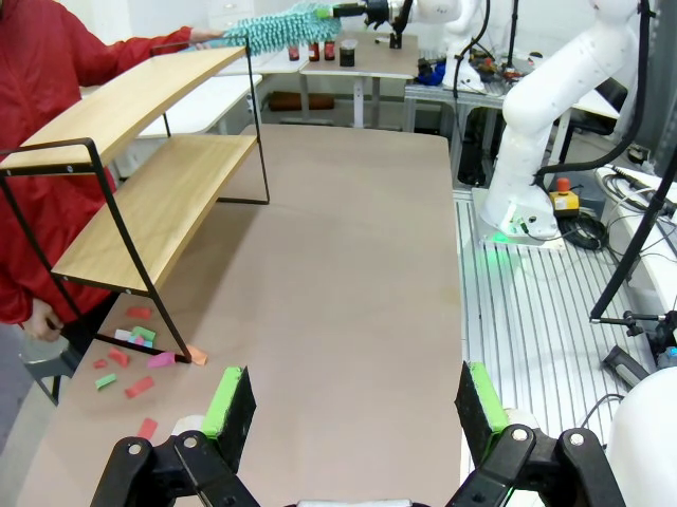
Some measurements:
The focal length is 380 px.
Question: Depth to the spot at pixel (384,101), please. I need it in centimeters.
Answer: 350.7

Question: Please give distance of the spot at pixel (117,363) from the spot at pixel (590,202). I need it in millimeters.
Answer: 2135

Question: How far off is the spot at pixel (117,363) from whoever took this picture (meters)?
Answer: 0.520

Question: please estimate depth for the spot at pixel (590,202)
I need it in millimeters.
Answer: 1746

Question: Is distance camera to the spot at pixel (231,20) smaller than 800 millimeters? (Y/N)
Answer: N

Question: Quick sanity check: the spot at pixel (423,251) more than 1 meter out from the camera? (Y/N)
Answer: N

